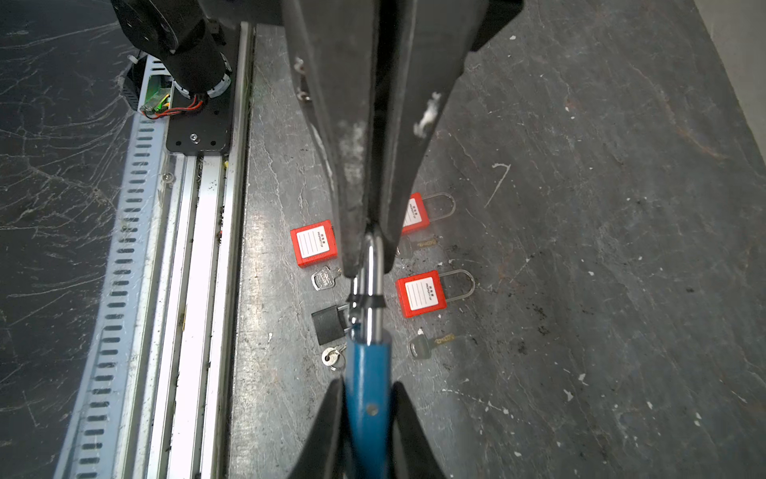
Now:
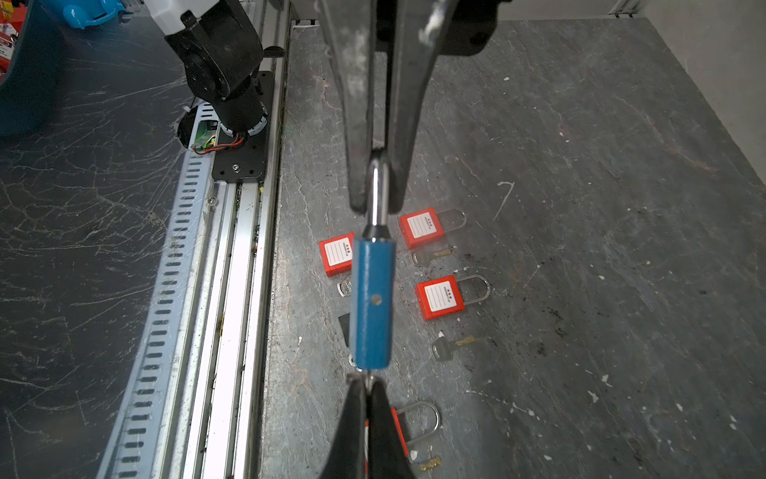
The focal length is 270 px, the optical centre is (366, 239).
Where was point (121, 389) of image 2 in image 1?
[73, 389]
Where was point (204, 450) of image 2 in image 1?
[168, 449]
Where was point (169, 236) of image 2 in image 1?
[119, 217]
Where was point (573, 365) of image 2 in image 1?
[552, 364]
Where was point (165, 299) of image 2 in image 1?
[118, 290]
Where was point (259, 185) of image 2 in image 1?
[223, 158]
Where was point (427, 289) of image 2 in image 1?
[408, 285]
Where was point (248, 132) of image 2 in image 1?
[208, 93]
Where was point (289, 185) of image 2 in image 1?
[258, 160]
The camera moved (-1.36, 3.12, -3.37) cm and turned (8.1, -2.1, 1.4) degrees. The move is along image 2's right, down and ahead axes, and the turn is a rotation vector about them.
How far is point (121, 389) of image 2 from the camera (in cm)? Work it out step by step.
Same point in image 1: (73, 389)
Lens distortion: small, but non-square pixels can throw off triangulation
Depth by eye ≈ 28.1 cm
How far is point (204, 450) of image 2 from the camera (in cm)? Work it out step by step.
Same point in image 1: (168, 449)
Lens distortion: small, but non-square pixels can throw off triangulation
Depth by eye ≈ 27.1 cm
